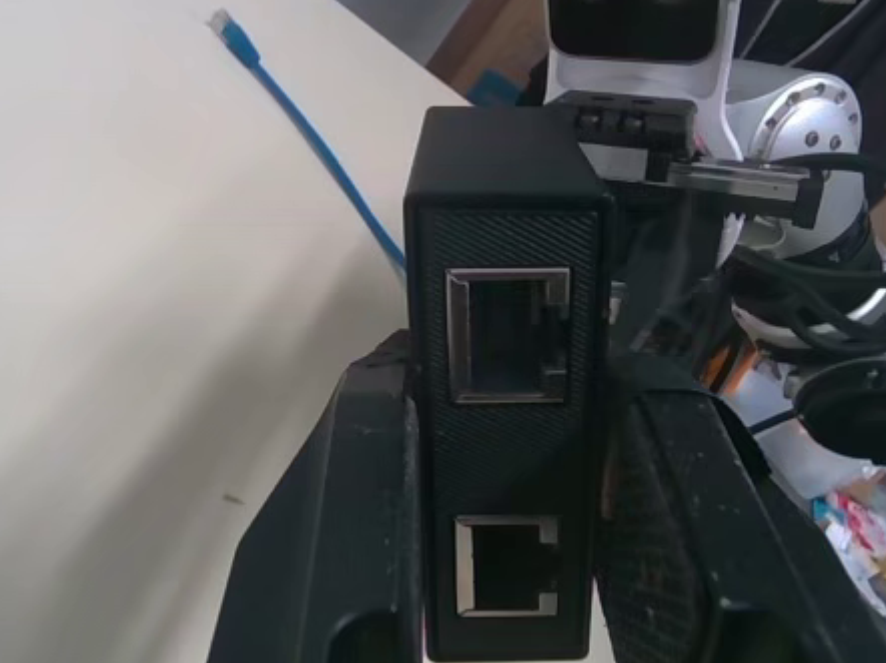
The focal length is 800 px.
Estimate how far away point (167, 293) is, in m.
0.286
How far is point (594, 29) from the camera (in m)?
0.181
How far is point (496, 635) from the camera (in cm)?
9.2
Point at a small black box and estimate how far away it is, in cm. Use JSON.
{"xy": [508, 211], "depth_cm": 7.9}
